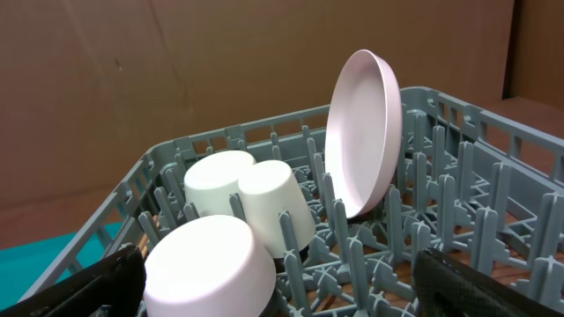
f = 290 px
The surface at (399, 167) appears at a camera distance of 0.377 m.
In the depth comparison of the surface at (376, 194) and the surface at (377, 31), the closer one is the surface at (376, 194).
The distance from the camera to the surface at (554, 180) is 0.265 m.
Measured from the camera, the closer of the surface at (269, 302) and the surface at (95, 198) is the surface at (269, 302).
